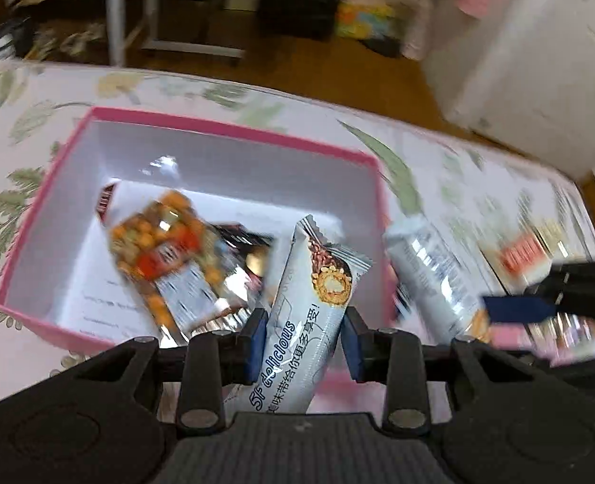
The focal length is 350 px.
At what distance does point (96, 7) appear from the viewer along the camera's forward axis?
1096 mm

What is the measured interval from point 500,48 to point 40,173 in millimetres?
1404

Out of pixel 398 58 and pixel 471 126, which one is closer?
pixel 471 126

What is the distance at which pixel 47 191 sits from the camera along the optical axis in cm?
23.8

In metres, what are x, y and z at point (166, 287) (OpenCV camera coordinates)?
(-0.109, 0.038, 0.281)

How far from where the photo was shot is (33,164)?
1.147 feet

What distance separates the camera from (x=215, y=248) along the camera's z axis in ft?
1.009

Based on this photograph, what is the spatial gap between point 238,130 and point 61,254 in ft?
0.666

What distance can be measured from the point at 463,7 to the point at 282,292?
1475 millimetres

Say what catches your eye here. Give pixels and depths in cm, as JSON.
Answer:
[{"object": "white wafer bar", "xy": [310, 314], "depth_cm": 14.1}, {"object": "pink box", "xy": [58, 176], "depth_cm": 25.2}]

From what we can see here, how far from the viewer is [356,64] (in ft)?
4.627

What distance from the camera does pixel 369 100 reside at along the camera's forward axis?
1.292m

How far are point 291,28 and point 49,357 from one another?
1.533 meters

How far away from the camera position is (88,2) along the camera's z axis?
1083 millimetres

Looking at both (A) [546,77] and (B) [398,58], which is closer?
(A) [546,77]

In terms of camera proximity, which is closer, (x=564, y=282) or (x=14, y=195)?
(x=564, y=282)

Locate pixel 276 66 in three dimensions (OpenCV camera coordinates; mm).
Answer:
(-82, -674, 1255)

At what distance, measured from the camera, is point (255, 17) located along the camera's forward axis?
1419 millimetres
